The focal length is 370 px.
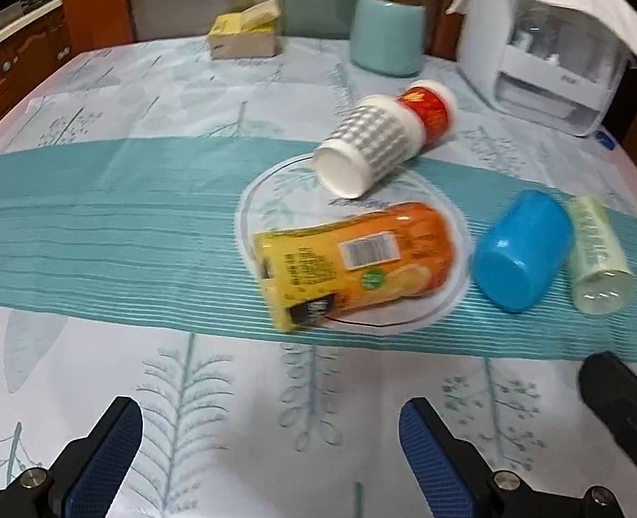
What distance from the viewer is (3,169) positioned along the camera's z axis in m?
0.338

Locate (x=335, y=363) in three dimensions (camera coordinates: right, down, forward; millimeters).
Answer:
(12, 67, 237)

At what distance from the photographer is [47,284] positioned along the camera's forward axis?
0.245 meters

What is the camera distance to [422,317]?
0.266 m

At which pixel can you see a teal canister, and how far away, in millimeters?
(388,34), 479 millimeters

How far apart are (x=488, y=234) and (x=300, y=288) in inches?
6.23

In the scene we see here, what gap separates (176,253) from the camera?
27.8cm

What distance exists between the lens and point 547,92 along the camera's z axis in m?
0.474

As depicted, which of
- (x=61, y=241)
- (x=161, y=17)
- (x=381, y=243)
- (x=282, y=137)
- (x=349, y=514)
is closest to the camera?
(x=349, y=514)

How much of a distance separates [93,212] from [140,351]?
158mm

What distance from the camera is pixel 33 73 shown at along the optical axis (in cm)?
116.8

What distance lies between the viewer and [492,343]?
0.259 m

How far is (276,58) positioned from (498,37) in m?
0.345

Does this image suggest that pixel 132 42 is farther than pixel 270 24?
Yes

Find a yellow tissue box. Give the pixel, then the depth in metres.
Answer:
[245, 34], 0.501 metres

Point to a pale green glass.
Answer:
(597, 256)

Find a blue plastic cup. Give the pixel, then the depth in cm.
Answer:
(521, 258), 24.3 cm

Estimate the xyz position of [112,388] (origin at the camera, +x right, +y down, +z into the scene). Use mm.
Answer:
(-132, 82, 204)

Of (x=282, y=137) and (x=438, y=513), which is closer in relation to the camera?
(x=438, y=513)

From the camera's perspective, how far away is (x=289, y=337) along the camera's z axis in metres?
0.245

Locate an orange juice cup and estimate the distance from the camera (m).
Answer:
[348,262], 0.218 m

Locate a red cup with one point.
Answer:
[428,107]

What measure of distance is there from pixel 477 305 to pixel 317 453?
169mm
